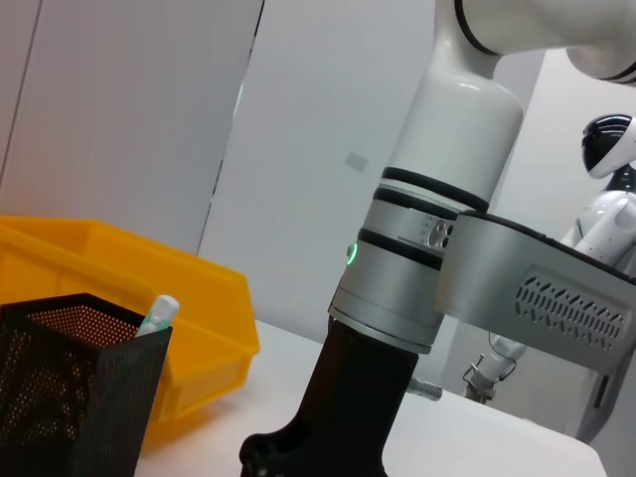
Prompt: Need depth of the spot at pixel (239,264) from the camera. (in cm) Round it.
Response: 90

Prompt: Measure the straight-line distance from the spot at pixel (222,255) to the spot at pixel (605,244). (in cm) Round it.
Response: 130

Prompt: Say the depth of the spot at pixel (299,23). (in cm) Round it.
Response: 86

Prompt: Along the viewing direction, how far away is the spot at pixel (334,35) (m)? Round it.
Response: 0.85

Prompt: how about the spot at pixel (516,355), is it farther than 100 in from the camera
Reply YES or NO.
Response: NO.

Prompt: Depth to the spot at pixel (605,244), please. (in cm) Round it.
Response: 176

